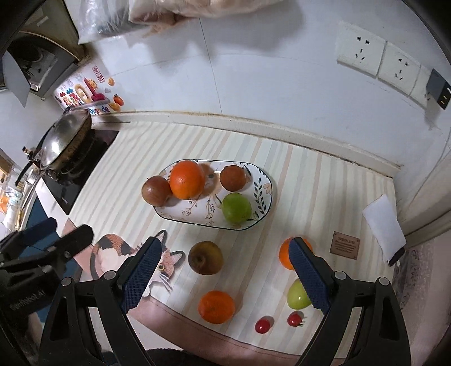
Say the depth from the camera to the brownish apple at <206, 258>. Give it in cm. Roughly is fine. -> 28 cm.
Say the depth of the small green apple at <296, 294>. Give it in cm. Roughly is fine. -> 24 cm.
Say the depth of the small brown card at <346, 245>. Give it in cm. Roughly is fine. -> 29 cm.
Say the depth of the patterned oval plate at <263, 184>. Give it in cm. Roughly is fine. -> 37 cm.
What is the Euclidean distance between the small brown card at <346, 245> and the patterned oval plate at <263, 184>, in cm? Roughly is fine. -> 23 cm.
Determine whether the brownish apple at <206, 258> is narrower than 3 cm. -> No.
